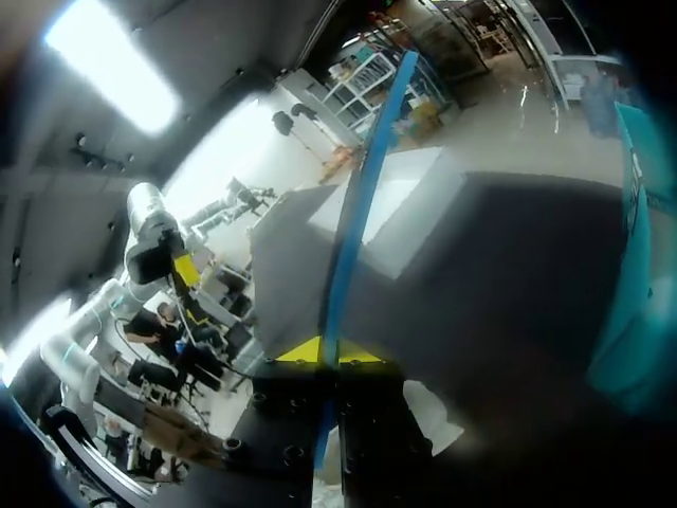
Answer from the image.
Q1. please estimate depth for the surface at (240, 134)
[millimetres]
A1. 3711 mm

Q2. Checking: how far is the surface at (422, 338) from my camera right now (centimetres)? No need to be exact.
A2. 29 cm

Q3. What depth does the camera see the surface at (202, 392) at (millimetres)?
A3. 2542 mm

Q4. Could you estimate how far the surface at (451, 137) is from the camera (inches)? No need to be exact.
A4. 87 in

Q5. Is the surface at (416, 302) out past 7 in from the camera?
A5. Yes

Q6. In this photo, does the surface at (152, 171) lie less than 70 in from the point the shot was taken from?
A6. No

